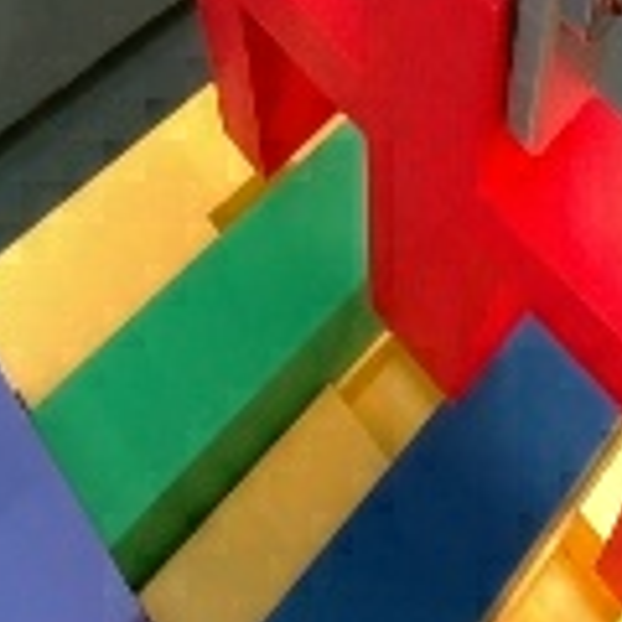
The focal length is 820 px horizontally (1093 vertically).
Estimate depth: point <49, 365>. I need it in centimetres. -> Close to 26.2 centimetres.
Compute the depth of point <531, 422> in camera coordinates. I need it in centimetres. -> Approximately 21.7 centimetres.
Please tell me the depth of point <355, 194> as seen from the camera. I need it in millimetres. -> The depth is 248 millimetres.
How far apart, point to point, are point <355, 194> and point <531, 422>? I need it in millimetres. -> approx 74 millimetres
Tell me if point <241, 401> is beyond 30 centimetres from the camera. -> No.
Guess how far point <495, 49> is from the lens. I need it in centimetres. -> Approximately 12.4 centimetres.
